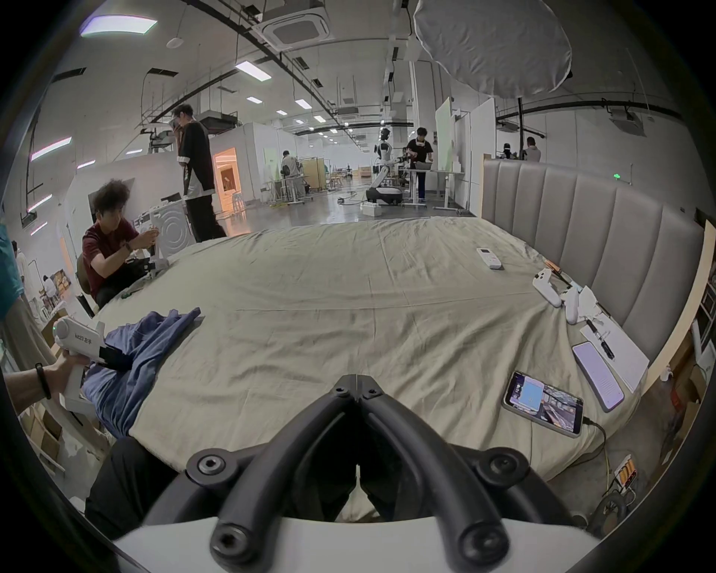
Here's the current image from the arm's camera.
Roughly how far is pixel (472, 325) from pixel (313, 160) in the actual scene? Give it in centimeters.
741 cm.
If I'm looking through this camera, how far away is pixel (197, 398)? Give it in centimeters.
25 cm.
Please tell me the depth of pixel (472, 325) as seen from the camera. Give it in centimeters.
37 cm.
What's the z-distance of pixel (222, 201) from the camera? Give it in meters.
6.12 m.
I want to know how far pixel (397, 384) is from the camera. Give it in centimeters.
28 cm.
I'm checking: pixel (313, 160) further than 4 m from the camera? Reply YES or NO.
YES.
